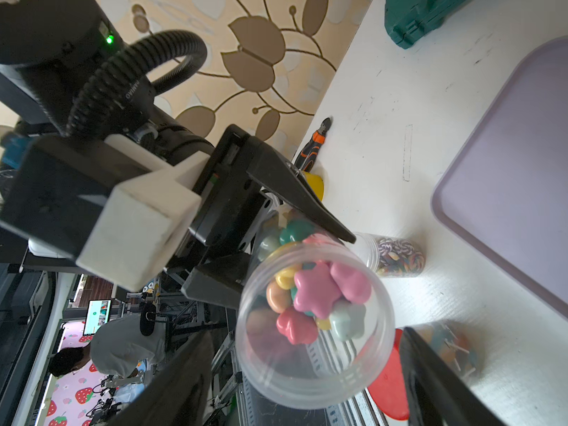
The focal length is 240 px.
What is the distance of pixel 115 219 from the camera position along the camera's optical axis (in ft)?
0.255

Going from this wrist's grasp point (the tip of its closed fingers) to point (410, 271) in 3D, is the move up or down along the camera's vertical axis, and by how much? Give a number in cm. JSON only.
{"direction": "down", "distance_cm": 2.6}

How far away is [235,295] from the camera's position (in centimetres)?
15.3

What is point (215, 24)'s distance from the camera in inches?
20.56

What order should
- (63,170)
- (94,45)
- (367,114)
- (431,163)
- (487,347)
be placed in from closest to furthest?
(63,170) → (94,45) → (487,347) → (431,163) → (367,114)

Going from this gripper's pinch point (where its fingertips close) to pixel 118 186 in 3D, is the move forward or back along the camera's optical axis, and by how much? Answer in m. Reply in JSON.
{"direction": "back", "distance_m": 0.019}

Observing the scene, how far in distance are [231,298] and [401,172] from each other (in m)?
0.339

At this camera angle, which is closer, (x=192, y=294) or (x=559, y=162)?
(x=192, y=294)

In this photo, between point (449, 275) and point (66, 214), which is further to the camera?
point (449, 275)

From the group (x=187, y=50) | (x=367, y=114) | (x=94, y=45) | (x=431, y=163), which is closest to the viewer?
(x=187, y=50)

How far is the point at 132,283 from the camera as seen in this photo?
0.081m

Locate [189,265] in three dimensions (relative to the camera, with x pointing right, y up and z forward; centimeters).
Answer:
(-6.3, -3.3, 16.6)

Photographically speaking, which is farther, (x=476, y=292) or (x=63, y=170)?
(x=476, y=292)

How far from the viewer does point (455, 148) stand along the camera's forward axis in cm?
31.1

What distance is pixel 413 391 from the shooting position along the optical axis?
8.1 cm

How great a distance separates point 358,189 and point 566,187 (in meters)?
0.276

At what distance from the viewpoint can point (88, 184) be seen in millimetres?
76

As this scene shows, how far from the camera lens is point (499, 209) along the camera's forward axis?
0.855 feet

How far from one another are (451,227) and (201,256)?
309 mm

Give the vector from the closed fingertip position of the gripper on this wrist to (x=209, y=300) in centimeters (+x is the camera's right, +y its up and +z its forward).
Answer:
(-5.4, -0.3, 6.1)

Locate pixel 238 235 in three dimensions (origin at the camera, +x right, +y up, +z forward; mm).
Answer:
(-34, -15, 182)

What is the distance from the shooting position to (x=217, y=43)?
545mm

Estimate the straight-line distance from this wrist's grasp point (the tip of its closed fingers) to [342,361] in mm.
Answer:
23

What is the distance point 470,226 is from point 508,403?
0.178 metres

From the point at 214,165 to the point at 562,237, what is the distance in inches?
12.82

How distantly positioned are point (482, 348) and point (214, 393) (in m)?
1.047

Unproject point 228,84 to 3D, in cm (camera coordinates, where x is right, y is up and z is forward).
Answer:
(-13.8, 30.1, 60.4)
